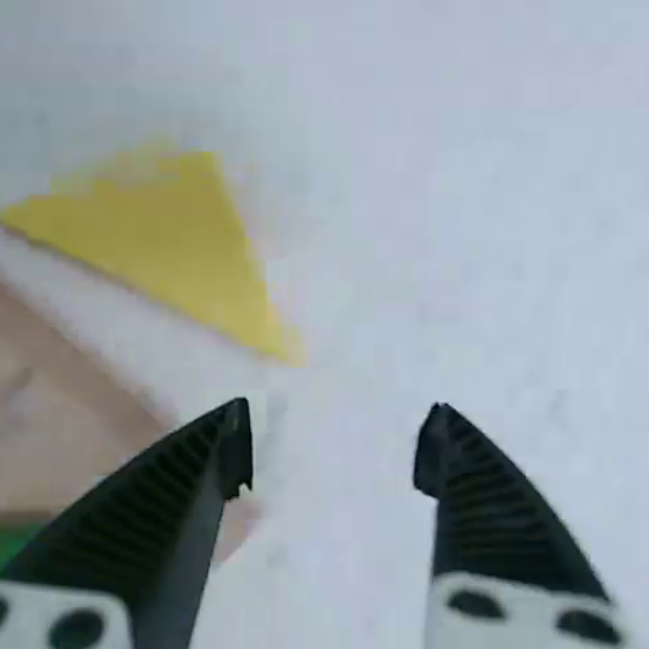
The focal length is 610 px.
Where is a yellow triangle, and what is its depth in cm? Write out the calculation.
Location: (150, 219)
Edge pixels: (144, 292), (212, 155)
Span in the image = sqrt((212 - 144)^2 + (292 - 155)^2) = 153 px
Physical span ≈ 4.5 cm
Depth = focal length * physical span / span in the image = 610 * 4.5 / 153 = 17.9 cm
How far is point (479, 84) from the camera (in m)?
0.199
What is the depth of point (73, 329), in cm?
18.3
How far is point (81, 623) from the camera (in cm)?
7.3
